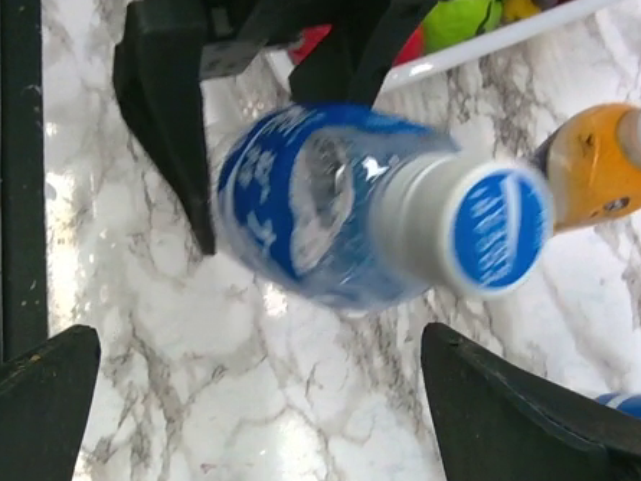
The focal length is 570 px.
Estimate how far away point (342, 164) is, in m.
0.145
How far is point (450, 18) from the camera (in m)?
0.426
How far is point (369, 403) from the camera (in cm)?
43.5
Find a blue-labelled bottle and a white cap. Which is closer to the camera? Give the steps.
Blue-labelled bottle: pixel (352, 203), depth ≈ 14.0 cm
White cap: pixel (464, 221), depth ≈ 11.2 cm
Compare the depths: 11.2 < 14.0
Closer to the camera: white cap
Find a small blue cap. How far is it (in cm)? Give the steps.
Location: (501, 228)
Opposite edges: (501, 169), (501, 288)
Apparent size = 288 - 169 = 119 px
True size ≈ 2.5 cm
Distance from the camera = focal length × true size / apparent size = 570 × 2.5 / 119 = 12.0 cm
